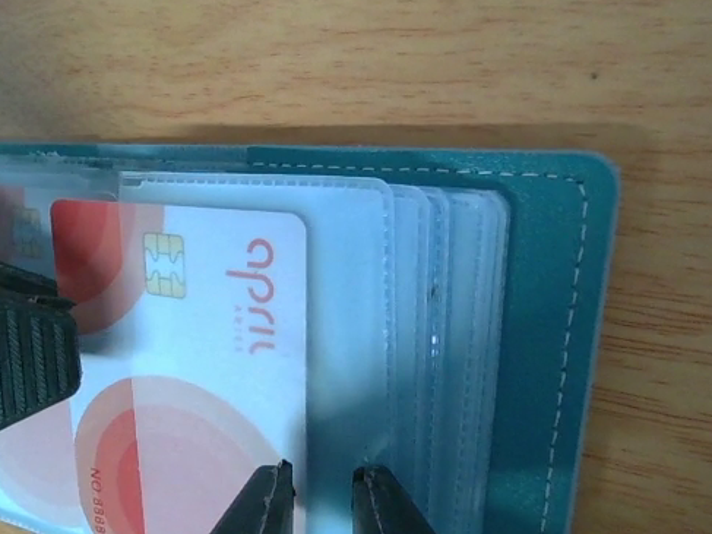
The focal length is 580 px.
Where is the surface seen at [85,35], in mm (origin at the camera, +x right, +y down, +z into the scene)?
(-57, -49, 119)

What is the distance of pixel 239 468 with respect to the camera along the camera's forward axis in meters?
0.100

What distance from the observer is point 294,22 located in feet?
0.321

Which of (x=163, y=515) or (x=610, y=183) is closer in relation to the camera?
(x=610, y=183)

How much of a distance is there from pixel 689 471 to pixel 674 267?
1.15 inches

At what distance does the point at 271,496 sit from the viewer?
7.9 centimetres

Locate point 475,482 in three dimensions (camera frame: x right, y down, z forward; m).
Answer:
(0.018, 0.033, 0.088)

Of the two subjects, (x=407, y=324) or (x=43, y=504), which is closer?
(x=407, y=324)

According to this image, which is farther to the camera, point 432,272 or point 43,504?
point 43,504

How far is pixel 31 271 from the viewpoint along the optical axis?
0.124 meters

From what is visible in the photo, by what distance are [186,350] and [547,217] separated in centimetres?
6.3

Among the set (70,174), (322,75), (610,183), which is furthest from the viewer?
(70,174)

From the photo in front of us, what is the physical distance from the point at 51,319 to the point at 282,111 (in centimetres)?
5.4

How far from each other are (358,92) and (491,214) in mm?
32

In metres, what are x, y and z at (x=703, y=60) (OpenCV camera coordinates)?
(0.043, -0.025, 0.075)

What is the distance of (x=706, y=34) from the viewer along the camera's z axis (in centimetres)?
7.4

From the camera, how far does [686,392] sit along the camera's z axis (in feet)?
0.265

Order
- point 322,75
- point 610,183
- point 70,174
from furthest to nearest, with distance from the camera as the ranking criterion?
point 70,174 > point 322,75 > point 610,183

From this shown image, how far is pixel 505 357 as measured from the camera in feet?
0.273

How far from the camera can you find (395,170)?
0.088 meters

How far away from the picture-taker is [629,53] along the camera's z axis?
0.256 feet

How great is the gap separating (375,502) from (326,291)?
31mm
